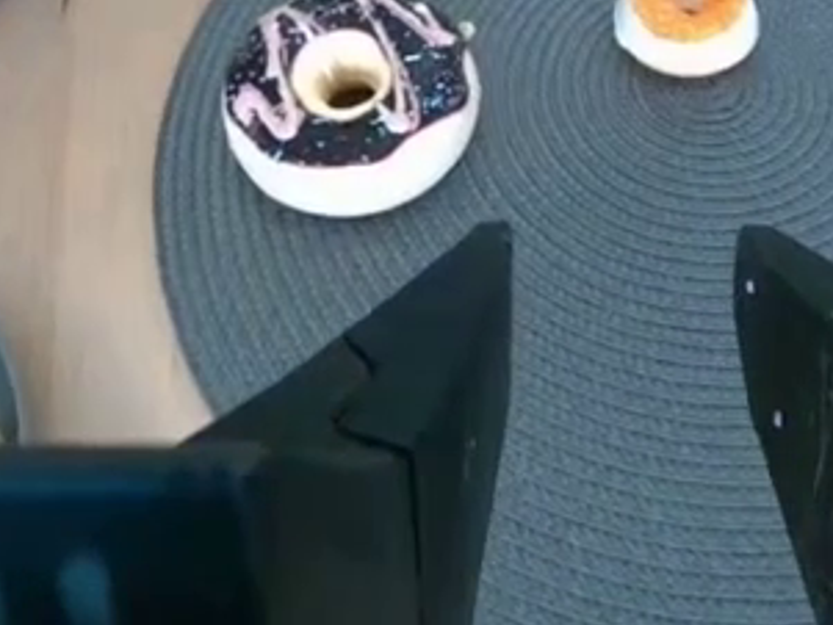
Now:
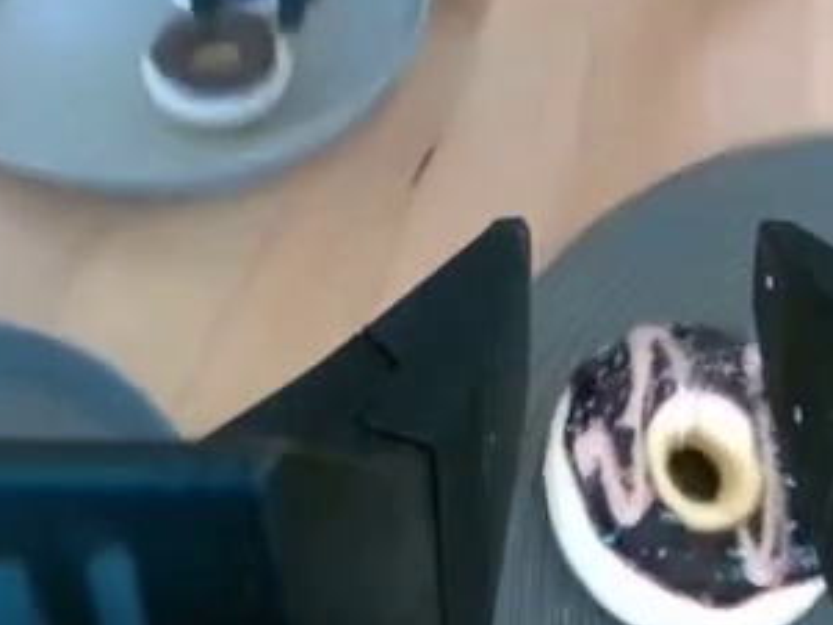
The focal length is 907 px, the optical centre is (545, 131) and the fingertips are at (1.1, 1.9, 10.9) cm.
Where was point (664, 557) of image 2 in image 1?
[323, 147]
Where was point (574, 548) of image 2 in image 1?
[256, 173]
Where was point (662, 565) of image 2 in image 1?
[323, 153]
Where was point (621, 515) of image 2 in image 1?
[282, 135]
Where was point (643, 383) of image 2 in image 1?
[275, 44]
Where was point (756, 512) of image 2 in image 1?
[390, 92]
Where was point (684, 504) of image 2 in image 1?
[335, 111]
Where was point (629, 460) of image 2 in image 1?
[278, 98]
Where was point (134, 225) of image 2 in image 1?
out of view
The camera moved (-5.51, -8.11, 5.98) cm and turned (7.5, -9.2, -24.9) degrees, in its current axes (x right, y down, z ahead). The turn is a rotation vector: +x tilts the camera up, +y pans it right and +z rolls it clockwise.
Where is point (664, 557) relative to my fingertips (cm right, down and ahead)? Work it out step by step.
In image 1: (323, 147)
Lens distortion: small
Corrected for the turn = (323, 147) rotated by (-7.5, 9.2, 24.9) degrees = (456, 199)
Parallax in y = 199 - 557 = -358 px
Pixels from centre = 199 - 131 = 68 px
Depth = (focal length · move down - pixels from centre · move ahead) / parallax = (907 · (-8.11) - 68 · 5.98) / (-358) = (-7355.77 - 406.64) / (-358) = -7762.41 / (-358) = 21.7 cm
Right of the camera = (x - centre x) · depth / focal length = (664 - 545) · 21.7 / 907 = 2.8 cm
Down from the camera = (y - centre y) · depth / focal length = (557 - 131) · 21.7 / 907 = 10.2 cm
Offset = (right, down, depth) - fingertips = (2.8, 10.2, 21.7) - (1.1, 1.9, 10.9) = (1.7, 8.3, 10.8) cm
Is that point where the fingertips would close? no
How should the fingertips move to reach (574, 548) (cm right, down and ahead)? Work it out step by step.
In image 1: (256, 173)
Lens distortion: small
Corrected for the turn = (256, 173) rotated by (-7.5, 9.2, 24.9) degrees = (388, 194)
Parallax in y = 194 - 548 = -354 px
Pixels from centre = 194 - 131 = 63 px
Depth = (focal length · move down - pixels from centre · move ahead) / parallax = (907 · (-8.11) - 63 · 5.98) / (-354) = (-7355.77 - 376.74) / (-354) = -7732.51 / (-354) = 21.8 cm
Right of the camera = (x - centre x) · depth / focal length = (574 - 545) · 21.8 / 907 = 0.7 cm
Down from the camera = (y - centre y) · depth / focal length = (548 - 131) · 21.8 / 907 = 10.0 cm
Offset = (right, down, depth) - fingertips = (0.7, 10.0, 21.8) - (1.1, 1.9, 10.9) = (-0.4, 8.1, 10.9) cm
Is that point where the fingertips would close? no
